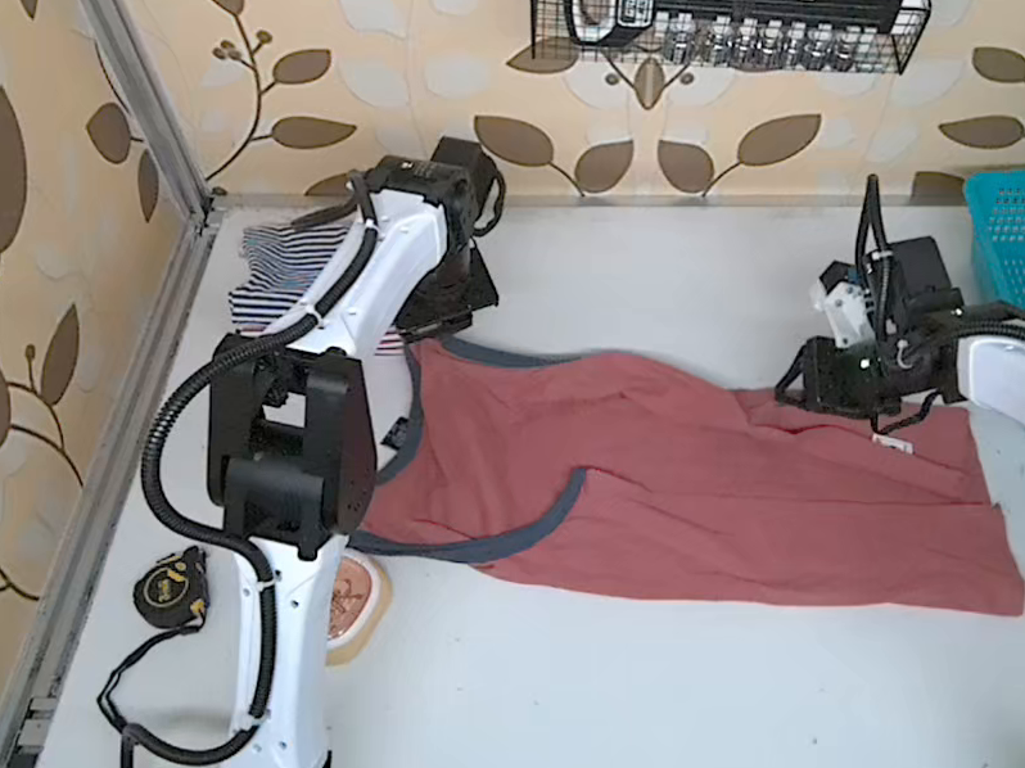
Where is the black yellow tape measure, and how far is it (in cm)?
(175, 591), 87.5 cm
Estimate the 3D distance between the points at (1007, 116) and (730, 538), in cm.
63.7
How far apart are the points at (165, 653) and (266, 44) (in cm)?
65.5
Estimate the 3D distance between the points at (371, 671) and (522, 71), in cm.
67.0
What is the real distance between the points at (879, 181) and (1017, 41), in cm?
39.3
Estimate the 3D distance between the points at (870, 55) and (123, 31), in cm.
80.0
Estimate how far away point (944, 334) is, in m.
0.702
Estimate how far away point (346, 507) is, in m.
0.606
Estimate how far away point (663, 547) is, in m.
0.926
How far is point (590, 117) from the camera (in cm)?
116.6
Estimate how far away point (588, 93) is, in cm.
113.5
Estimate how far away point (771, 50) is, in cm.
89.5
